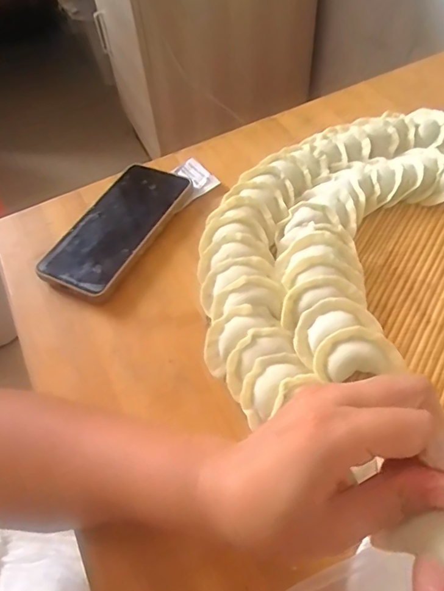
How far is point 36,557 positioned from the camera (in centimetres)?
40.5

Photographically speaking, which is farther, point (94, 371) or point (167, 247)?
point (167, 247)

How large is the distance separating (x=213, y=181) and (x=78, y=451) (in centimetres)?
30.6

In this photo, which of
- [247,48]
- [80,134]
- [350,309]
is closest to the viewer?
[350,309]

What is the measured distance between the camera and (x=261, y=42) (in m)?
0.970

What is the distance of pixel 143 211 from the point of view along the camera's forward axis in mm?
454

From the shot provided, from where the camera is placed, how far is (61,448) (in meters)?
0.273

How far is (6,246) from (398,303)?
14.49 inches

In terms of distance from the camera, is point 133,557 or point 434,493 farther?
point 133,557

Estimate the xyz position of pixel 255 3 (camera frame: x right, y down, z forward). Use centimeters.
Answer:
(6.6, -57.3, 91.8)

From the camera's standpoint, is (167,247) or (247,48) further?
(247,48)

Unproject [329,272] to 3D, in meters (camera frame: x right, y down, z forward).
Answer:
(0.084, -0.018, 0.365)

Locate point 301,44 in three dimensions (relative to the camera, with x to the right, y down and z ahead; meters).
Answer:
(0.170, -0.536, 0.997)

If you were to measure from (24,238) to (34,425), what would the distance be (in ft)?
0.790

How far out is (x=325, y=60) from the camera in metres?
1.026

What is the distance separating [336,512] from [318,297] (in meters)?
0.188

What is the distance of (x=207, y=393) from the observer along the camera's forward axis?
0.354 meters

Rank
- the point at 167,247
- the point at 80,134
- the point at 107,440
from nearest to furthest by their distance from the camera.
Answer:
1. the point at 107,440
2. the point at 167,247
3. the point at 80,134

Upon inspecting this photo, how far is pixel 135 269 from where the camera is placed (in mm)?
426

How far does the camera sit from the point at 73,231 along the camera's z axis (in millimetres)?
442

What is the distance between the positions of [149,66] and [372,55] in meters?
0.472

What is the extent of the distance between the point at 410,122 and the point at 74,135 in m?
1.421

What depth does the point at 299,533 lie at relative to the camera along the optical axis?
0.640 feet
